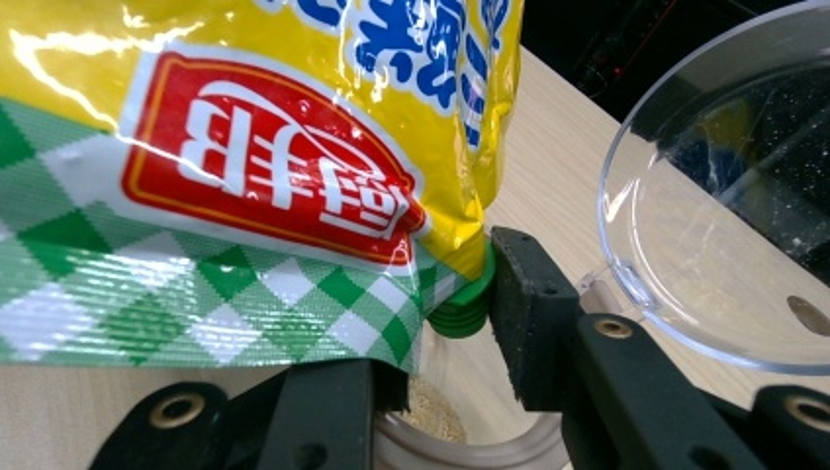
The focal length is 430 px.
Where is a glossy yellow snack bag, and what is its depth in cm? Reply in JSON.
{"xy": [251, 157], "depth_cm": 5.8}
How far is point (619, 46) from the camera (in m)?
1.778
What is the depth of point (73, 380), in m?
0.152
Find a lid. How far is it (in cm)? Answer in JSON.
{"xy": [713, 204], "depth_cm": 11.6}
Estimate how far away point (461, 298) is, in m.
0.091
